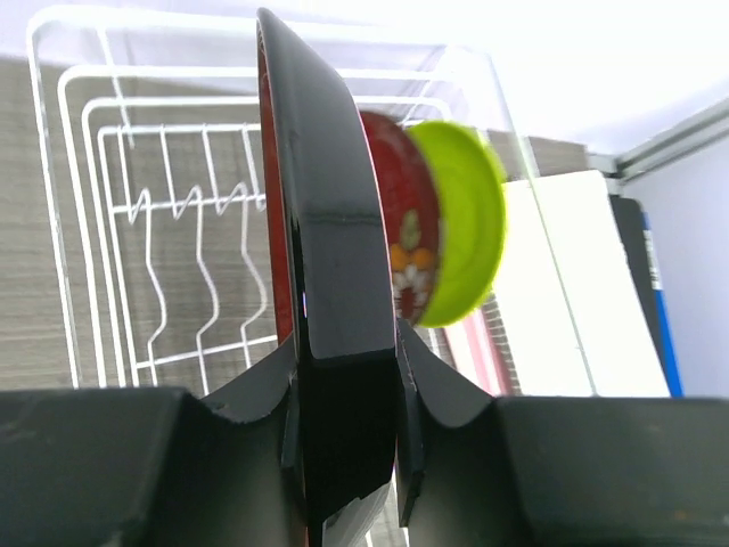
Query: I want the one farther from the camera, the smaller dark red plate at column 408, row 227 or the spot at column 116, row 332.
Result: the spot at column 116, row 332
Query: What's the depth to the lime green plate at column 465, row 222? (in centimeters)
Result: 30.4 cm
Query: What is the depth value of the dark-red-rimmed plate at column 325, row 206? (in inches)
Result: 3.7 in
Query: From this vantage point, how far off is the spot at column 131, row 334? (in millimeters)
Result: 314 mm
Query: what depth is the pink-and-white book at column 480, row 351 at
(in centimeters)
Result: 40.1 cm
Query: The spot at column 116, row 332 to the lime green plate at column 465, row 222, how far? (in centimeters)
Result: 25.2 cm
